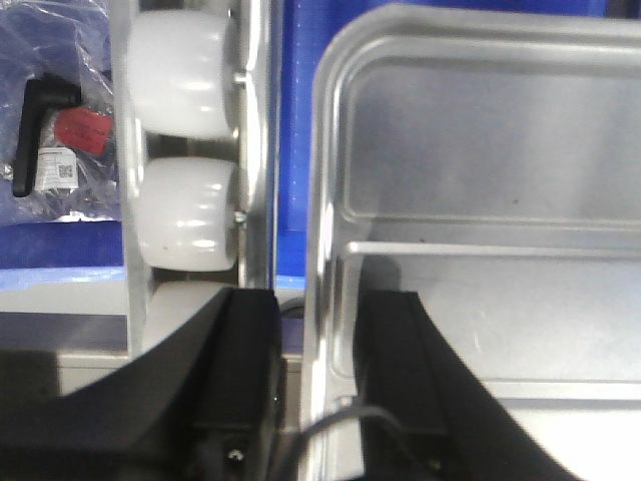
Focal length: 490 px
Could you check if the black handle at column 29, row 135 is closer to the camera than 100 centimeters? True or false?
true
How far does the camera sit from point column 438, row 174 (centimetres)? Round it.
Seen from the camera, point column 438, row 174 lies at a depth of 12 centimeters.
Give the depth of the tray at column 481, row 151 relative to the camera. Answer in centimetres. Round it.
In camera coordinates, the tray at column 481, row 151 has a depth of 11 centimeters.
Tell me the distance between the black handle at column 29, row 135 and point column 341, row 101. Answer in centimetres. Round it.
Measured point to point, the black handle at column 29, row 135 and point column 341, row 101 are 54 centimeters apart.
